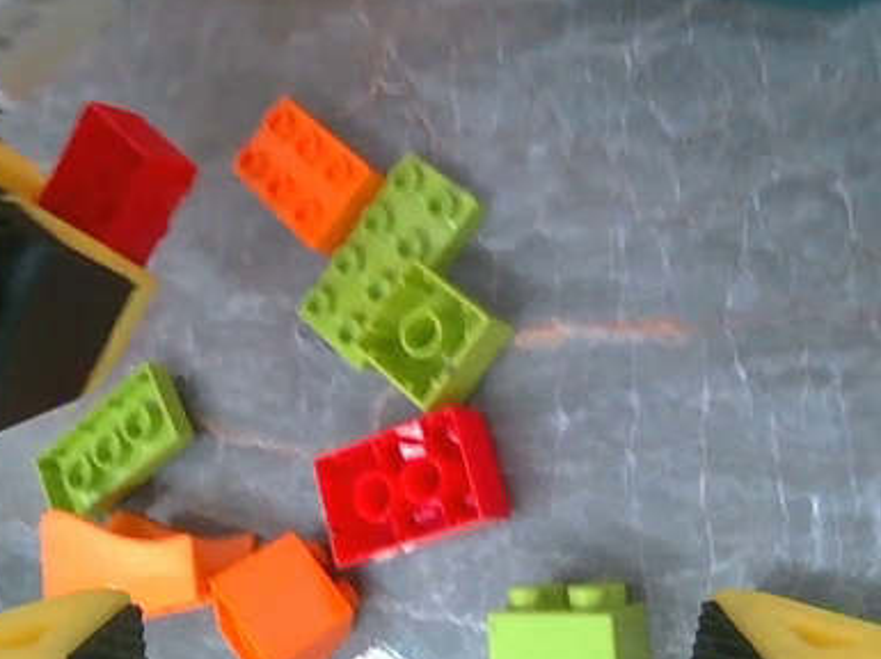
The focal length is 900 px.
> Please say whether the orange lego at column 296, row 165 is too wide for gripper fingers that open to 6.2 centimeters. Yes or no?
No
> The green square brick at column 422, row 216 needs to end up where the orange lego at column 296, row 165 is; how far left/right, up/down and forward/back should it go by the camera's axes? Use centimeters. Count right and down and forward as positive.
-4, -2, 2
